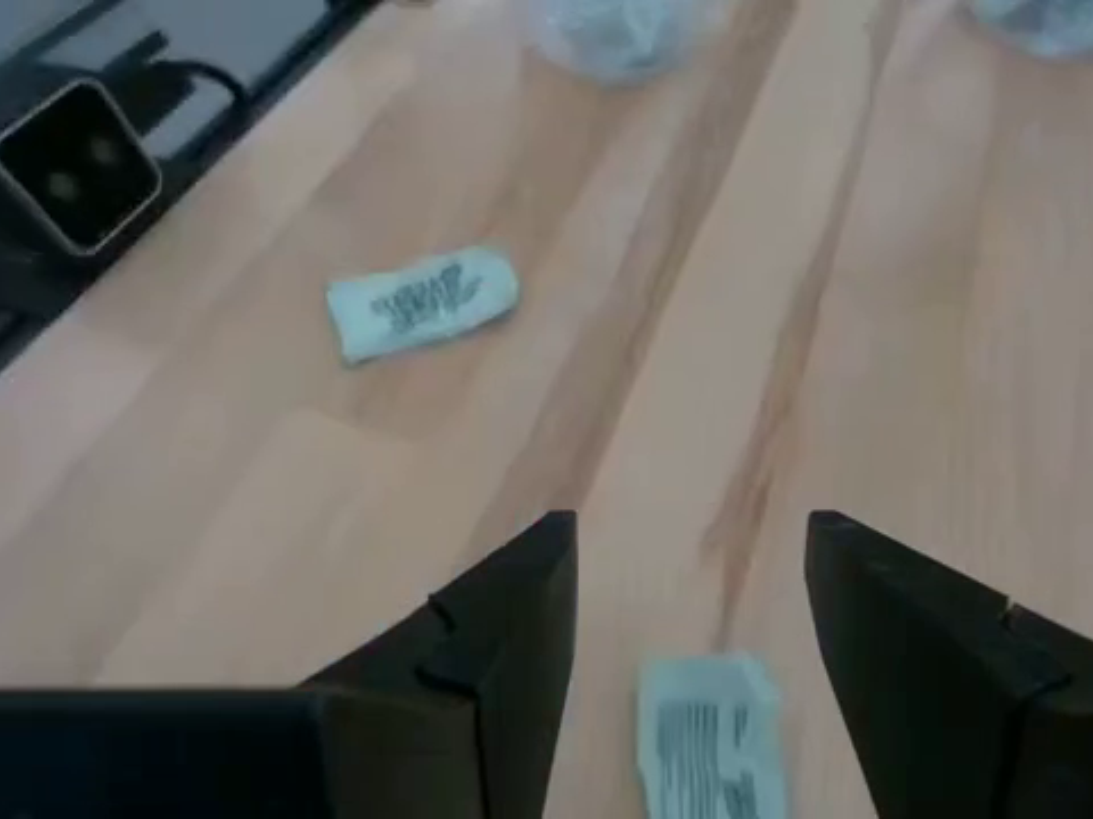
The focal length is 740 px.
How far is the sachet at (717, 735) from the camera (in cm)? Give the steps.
Physical size ≈ 3.2 cm
Opposite edges: (638, 735), (779, 735)
Size in the image = 779 - 638 = 141 px
Distance from the camera = focal length × physical size / size in the image = 740 × 3.2 / 141 = 16.8 cm
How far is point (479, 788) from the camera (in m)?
0.060
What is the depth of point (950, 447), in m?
0.211
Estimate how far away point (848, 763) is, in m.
0.165
